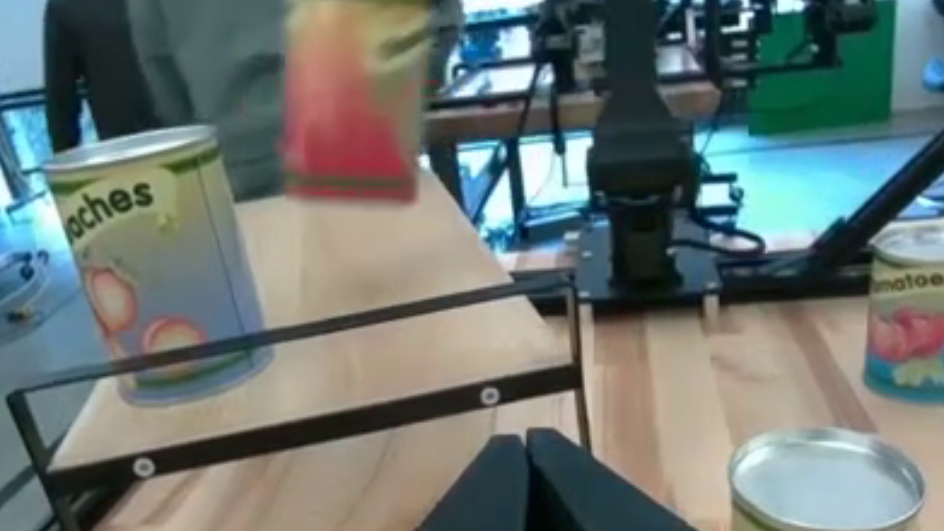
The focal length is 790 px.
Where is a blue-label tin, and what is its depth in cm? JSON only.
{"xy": [930, 288], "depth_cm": 46.6}
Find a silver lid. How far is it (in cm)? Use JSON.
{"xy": [829, 481], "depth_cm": 29.5}
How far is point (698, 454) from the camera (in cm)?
48.2
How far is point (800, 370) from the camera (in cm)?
55.6
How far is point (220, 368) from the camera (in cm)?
31.6
